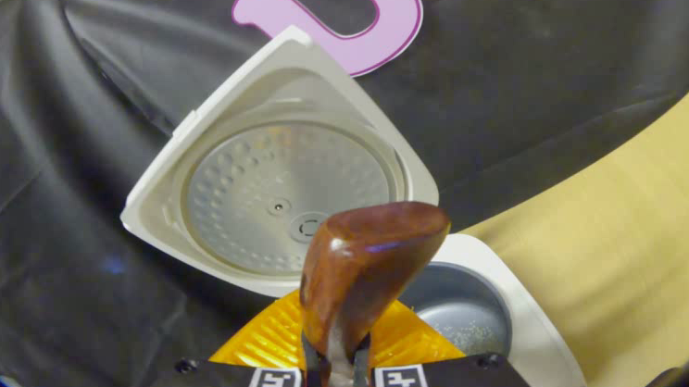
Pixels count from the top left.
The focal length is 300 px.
**Question:** What's the range from the camera to the surface at (469, 110)?
A: 45.0 cm
B: 92.2 cm
**Answer:** A: 45.0 cm

**Question:** Quick one: depth of the surface at (148, 98)?
A: 21.8 cm
B: 14.2 cm
C: 33.7 cm
D: 51.9 cm
**Answer:** D: 51.9 cm

**Question:** What's the distance from my viewpoint to the spoon at pixel (358, 277)?
A: 14.0 cm
B: 6.9 cm
C: 57.6 cm
D: 28.4 cm
**Answer:** B: 6.9 cm

**Question:** Tell me the distance from the camera to the surface at (562, 264).
A: 15.0 cm
B: 30.6 cm
C: 21.4 cm
D: 43.7 cm
**Answer:** B: 30.6 cm

